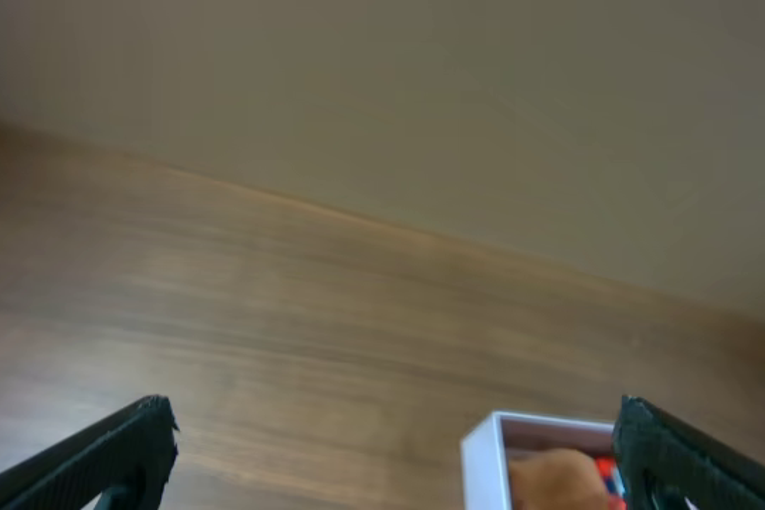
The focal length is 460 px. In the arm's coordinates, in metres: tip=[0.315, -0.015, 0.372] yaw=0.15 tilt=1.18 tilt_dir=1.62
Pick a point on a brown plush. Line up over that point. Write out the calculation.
Brown plush: at (554, 479)
Going straight down, the gripper lands: below the image
Error right in the image ≈ 0.230 m
Error up in the image ≈ 0.083 m
Image right, in the arm's axes = (cos(yaw), sin(yaw)) = (cos(0.15), sin(0.15)) = (0.989, 0.149)
Image up, in the arm's axes = (-sin(yaw), cos(yaw)) = (-0.149, 0.989)
Move = error right × image right + error up × image up = 0.230 × (0.989, 0.149) + 0.083 × (-0.149, 0.989) = (0.215, 0.116) m
Goal = tip + move = (0.315, -0.015) + (0.215, 0.116) = (0.530, 0.101) m
Distance to move = √(0.215² + 0.116²) = 0.244 m
Lined up before the move (within 0.02 m)? 0.244 ≥ 0.02, so no
